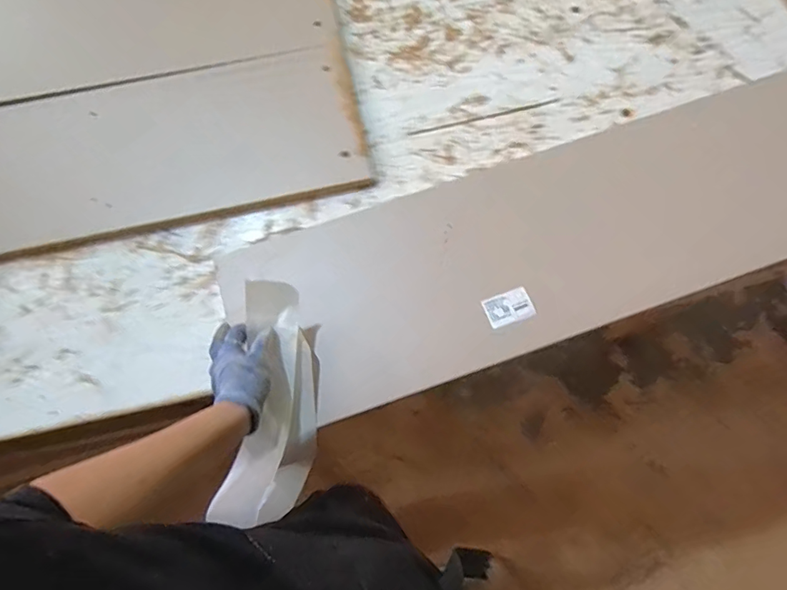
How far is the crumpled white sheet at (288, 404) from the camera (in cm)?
57.2
